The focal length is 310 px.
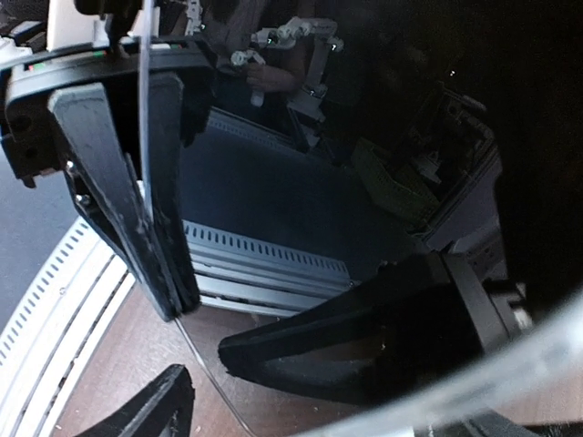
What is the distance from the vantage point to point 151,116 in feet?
0.296

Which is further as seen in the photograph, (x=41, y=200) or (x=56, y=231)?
(x=41, y=200)

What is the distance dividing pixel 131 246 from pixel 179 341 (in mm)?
235

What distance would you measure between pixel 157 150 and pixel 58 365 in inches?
12.47

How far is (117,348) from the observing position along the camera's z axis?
26.3 centimetres

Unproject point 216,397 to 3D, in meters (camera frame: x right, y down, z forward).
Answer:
(-0.075, 0.171, 0.251)

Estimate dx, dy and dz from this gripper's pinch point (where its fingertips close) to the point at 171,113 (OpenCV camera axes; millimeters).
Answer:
(-43, -89, 2)

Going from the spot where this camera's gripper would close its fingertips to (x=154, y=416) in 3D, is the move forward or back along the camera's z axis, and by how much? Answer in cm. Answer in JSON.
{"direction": "back", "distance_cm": 3.0}

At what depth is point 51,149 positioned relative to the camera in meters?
0.087

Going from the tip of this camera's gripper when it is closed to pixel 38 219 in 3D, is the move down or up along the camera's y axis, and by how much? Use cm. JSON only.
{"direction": "up", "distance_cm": 5.0}

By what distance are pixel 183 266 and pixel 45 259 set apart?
354mm

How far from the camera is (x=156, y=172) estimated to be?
88 millimetres

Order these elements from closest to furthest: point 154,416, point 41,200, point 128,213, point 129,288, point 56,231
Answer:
point 154,416
point 128,213
point 129,288
point 56,231
point 41,200

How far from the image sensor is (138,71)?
9.1 cm

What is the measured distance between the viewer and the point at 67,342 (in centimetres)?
25.4

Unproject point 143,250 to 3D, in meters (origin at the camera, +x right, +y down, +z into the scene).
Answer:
(-0.047, 0.010, 0.087)

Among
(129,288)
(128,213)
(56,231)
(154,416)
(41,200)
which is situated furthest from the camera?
(41,200)

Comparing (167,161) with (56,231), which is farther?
(56,231)

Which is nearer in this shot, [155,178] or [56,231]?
[155,178]

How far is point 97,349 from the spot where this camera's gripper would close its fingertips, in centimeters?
28.2

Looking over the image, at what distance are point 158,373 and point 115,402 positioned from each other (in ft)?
0.192

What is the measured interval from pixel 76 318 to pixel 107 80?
30.4 centimetres

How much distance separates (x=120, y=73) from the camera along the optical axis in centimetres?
8.8

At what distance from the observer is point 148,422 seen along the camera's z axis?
59mm

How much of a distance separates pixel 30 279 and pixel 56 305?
0.059 m

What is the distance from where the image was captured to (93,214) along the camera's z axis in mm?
105

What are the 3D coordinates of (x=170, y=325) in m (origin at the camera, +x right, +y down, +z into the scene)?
(-0.128, 0.111, 0.286)
